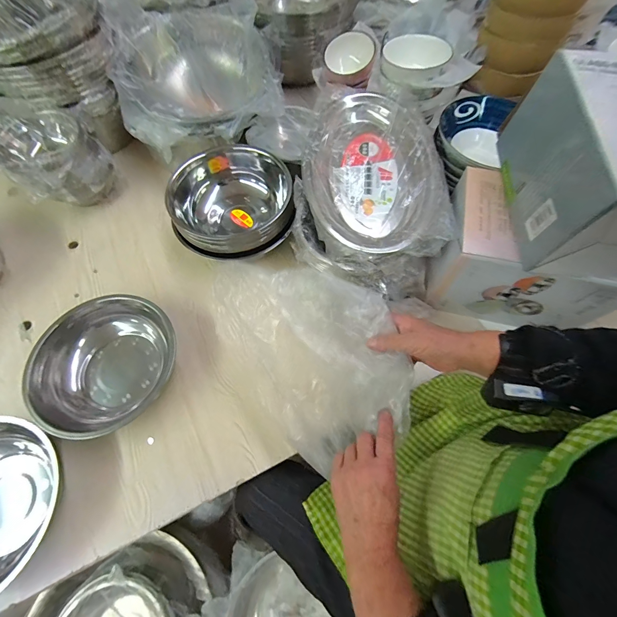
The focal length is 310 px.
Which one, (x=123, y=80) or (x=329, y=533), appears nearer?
(x=329, y=533)

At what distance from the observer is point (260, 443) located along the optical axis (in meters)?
0.48

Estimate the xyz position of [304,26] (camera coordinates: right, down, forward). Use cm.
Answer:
(-1.0, -66.7, 72.9)

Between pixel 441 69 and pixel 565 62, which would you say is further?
pixel 441 69

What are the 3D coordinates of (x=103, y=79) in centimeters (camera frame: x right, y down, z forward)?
(-42.3, -47.3, 63.5)

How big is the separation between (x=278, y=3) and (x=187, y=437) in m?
1.06

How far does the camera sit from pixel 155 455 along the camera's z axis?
0.48 metres

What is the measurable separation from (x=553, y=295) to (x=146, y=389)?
0.66 metres

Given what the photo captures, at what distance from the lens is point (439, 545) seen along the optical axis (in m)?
0.34

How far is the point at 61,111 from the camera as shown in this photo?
0.62 m

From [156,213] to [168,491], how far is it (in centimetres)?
55.2

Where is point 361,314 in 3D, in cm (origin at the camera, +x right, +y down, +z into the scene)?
(7.2, 0.8, 41.5)

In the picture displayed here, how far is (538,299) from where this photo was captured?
0.47m

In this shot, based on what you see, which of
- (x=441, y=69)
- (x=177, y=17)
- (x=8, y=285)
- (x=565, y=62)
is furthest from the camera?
(x=177, y=17)

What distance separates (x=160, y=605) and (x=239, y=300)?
641 mm

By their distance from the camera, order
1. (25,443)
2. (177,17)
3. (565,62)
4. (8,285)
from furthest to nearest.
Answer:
(177,17) > (8,285) > (25,443) > (565,62)

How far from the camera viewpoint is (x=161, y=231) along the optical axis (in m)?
0.66

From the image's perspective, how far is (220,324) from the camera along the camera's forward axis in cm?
42.6

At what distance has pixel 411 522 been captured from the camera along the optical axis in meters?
0.40

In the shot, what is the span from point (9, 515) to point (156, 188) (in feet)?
2.14

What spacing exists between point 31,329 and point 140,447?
1.061 ft

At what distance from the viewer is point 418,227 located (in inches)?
17.52

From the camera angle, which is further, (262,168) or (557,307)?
(262,168)
